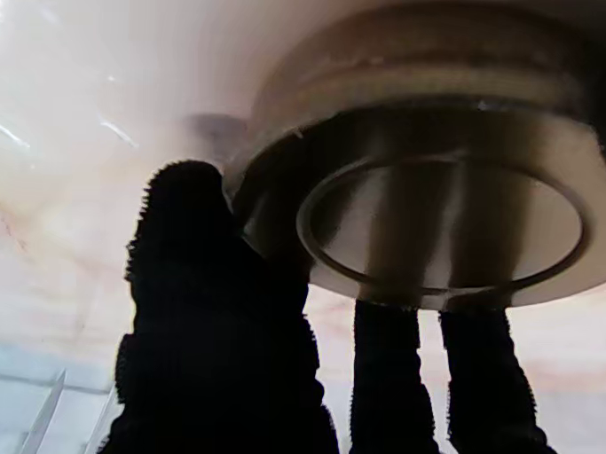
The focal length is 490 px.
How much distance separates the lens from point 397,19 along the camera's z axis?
81 mm

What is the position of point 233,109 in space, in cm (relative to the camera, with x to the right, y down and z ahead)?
(-1.5, -2.6, 11.1)

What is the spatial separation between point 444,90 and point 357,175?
2.3 cm

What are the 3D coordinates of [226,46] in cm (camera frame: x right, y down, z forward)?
(-1.4, -3.4, 9.5)

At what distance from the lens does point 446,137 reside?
8.0 centimetres

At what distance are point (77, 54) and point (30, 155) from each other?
5.0cm

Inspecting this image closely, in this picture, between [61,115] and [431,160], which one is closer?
[431,160]

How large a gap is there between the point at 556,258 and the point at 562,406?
0.339 metres

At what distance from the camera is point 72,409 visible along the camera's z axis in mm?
584

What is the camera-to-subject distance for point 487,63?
7.4cm

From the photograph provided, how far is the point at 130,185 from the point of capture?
0.488ft

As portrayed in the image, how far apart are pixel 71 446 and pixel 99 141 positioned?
21.40 inches

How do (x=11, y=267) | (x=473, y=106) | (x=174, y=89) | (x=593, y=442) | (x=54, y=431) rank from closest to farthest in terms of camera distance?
(x=473, y=106), (x=174, y=89), (x=11, y=267), (x=593, y=442), (x=54, y=431)

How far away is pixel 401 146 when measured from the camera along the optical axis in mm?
83

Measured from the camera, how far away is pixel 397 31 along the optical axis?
8.0cm

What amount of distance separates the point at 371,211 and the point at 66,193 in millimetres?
105

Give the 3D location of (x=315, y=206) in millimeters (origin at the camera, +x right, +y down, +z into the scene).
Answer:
(3, -4, 99)

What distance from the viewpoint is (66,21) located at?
0.098 m

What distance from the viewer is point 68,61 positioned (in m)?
0.107

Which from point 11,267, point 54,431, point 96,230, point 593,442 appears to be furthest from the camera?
point 54,431

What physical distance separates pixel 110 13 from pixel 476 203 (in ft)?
0.252

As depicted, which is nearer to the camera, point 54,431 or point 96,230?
point 96,230

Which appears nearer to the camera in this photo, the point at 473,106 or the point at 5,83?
the point at 473,106
